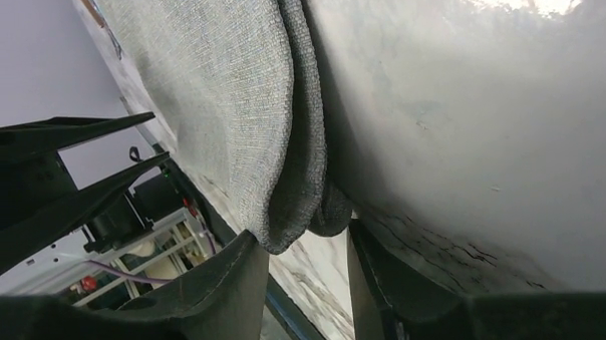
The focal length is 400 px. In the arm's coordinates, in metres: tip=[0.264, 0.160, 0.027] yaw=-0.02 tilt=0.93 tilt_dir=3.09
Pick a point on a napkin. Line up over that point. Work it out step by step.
Napkin: at (201, 53)
Going straight down, the gripper lands at: (339, 207)
Gap right in the picture ≈ -0.088 m
Gap up in the picture ≈ 0.030 m
Picture right, in the arm's axes = (cos(yaw), sin(yaw)) = (cos(-0.02), sin(-0.02)) = (1.000, -0.020)
Picture up, in the arm's axes = (-sin(yaw), cos(yaw)) = (0.020, 1.000)
Move = gap right · picture right + gap up · picture up = -0.088 · (1.000, -0.020) + 0.030 · (0.020, 1.000) = (-0.087, 0.032) m
New position = tip + move = (0.264, 0.160) + (-0.087, 0.032) = (0.177, 0.192) m
Distance to move = √((-0.087)² + 0.032²) = 0.093 m
Lined up before the move (within 0.02 m)? 0.093 ≥ 0.02, so no
